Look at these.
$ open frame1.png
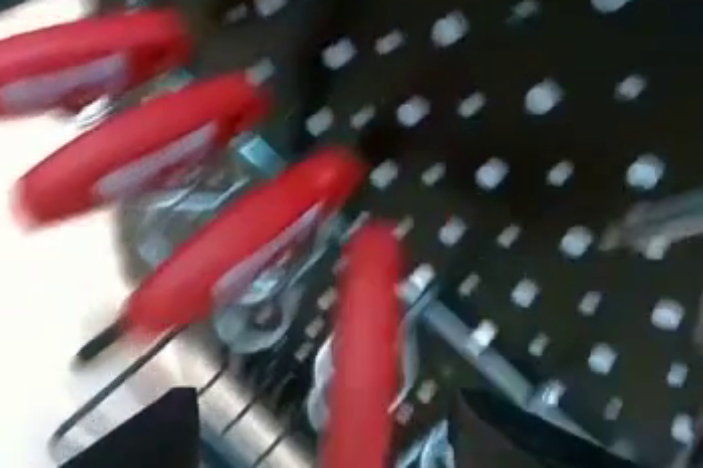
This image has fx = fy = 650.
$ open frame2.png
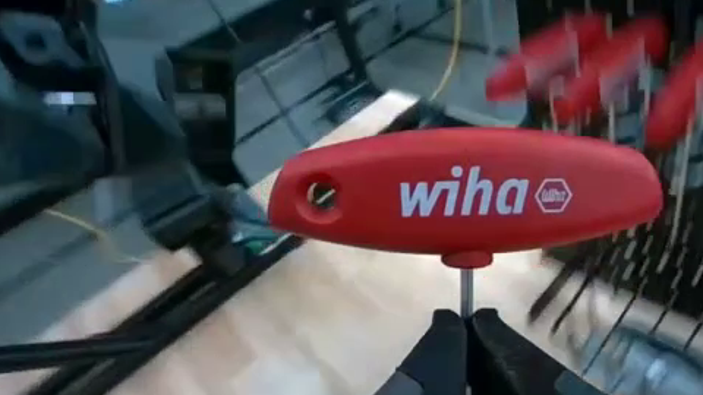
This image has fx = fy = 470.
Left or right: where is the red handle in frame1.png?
Left
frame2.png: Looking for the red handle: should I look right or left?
Right
